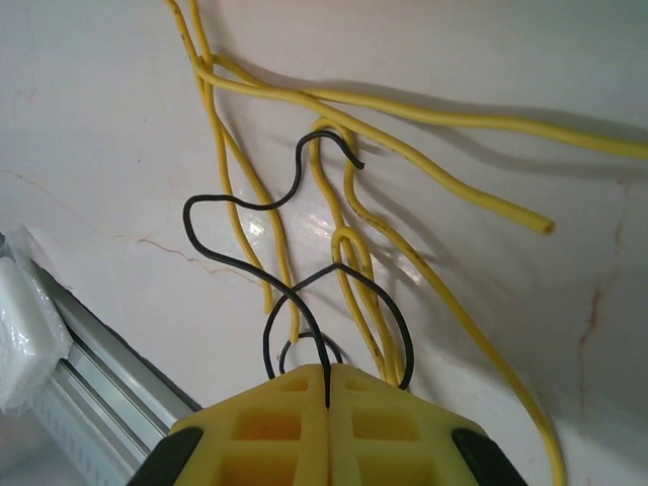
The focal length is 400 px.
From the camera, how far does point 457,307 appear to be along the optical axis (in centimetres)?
9.9

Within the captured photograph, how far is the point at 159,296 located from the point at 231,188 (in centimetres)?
7.5

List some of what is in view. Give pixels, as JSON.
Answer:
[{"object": "yellow cables", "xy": [409, 255]}, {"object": "looping black cable", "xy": [269, 207]}]

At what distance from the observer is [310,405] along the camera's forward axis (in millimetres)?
71

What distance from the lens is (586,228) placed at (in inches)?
3.30

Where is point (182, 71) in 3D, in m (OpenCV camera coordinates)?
(-0.050, -0.061, 0.141)

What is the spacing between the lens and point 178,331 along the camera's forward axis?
0.18m

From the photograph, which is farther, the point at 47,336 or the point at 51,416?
the point at 51,416

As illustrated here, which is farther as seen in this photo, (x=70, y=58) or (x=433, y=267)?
(x=70, y=58)

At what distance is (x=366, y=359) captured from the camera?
0.405 ft

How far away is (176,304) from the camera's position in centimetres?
17.4

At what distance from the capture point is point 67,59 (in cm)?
18.2

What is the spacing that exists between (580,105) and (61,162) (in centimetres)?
22.7

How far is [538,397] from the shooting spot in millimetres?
97

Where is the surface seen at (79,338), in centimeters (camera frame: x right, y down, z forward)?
(-15.3, 6.0, 24.9)

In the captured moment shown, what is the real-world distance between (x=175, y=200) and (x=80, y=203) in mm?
79

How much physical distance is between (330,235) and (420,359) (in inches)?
1.75
